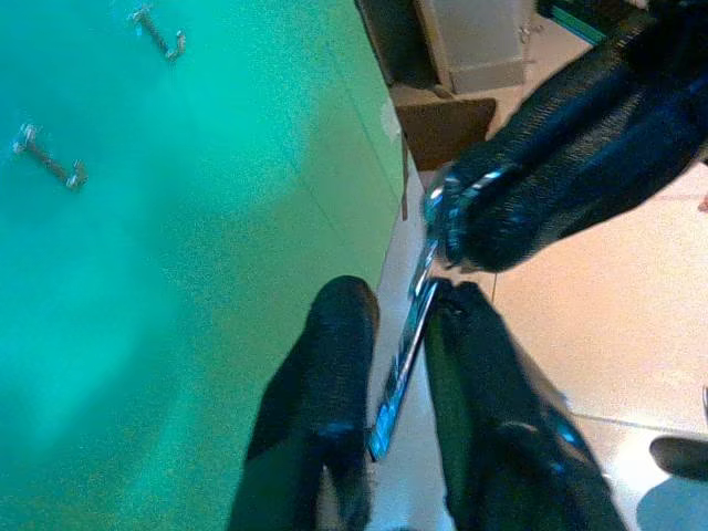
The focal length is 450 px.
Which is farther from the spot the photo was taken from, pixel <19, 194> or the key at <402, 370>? pixel <19, 194>
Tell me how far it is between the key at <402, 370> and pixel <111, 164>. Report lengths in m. 0.187 m
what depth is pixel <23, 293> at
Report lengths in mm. 178 mm
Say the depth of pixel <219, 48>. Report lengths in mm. 274 mm
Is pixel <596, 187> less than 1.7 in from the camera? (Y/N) N
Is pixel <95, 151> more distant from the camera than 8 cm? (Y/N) Y
